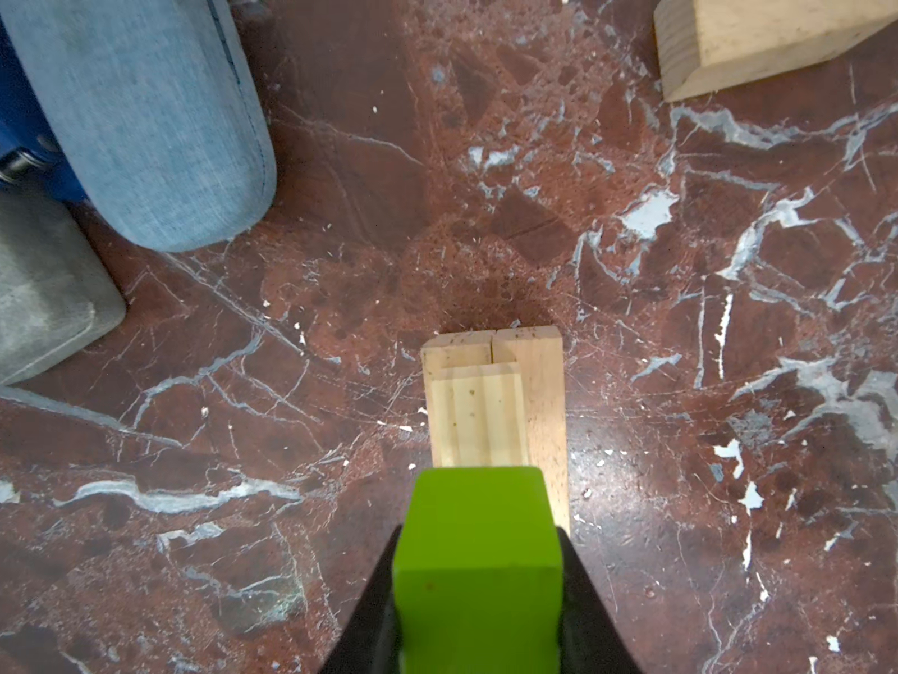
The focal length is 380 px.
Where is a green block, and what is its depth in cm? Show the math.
Pixel: (476, 563)
Opposite edges: (393, 570), (562, 570)
Size in the image = 562 - 393 = 169 px
Physical size ≈ 3.0 cm
Distance = focal length × physical size / size in the image = 380 × 3.0 / 169 = 6.7 cm
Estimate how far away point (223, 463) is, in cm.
17.9
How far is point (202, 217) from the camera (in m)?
0.128
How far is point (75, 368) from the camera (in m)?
0.175
